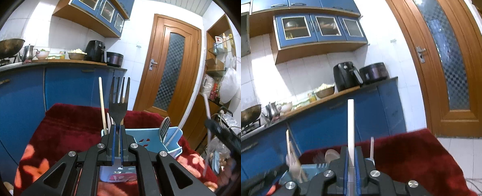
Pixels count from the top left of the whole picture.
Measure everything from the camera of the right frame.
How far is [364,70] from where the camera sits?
54.48 inches

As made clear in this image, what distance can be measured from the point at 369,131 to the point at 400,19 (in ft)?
4.106

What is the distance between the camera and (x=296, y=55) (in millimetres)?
1073

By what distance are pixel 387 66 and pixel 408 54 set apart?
0.320 metres

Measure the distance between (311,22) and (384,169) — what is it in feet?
4.266

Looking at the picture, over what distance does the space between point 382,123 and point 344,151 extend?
1.102 m

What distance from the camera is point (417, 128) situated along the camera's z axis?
1.419m

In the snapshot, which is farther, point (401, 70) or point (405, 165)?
point (401, 70)

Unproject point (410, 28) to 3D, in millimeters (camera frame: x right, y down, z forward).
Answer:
(535, -772, 1127)

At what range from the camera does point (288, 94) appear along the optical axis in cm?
105.9

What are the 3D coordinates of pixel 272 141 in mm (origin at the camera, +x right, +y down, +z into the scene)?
(-483, 219, 511)

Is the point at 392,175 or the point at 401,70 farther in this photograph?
the point at 401,70

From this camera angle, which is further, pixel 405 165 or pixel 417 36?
pixel 417 36

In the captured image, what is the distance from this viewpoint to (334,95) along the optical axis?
0.825 metres

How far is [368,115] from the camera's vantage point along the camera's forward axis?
1045 mm

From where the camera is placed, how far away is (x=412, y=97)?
1.373m

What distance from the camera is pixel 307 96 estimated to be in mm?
1193

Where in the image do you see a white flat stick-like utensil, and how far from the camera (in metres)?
(350, 127), 0.123 metres
